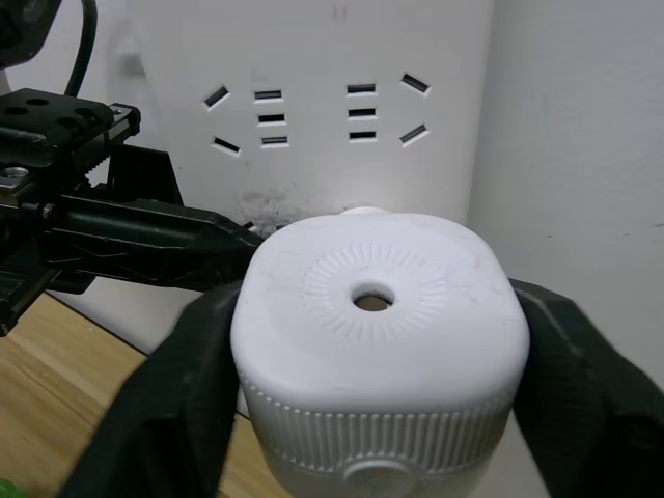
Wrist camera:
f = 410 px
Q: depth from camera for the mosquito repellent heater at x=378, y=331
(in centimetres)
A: 7.3cm
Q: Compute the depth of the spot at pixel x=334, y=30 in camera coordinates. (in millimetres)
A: 93mm
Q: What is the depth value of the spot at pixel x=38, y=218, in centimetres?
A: 11.0cm
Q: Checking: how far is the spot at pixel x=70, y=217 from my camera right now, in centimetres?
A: 11.7cm
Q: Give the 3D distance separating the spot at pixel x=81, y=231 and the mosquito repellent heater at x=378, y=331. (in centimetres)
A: 9.1cm
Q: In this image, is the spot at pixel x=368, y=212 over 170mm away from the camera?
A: no
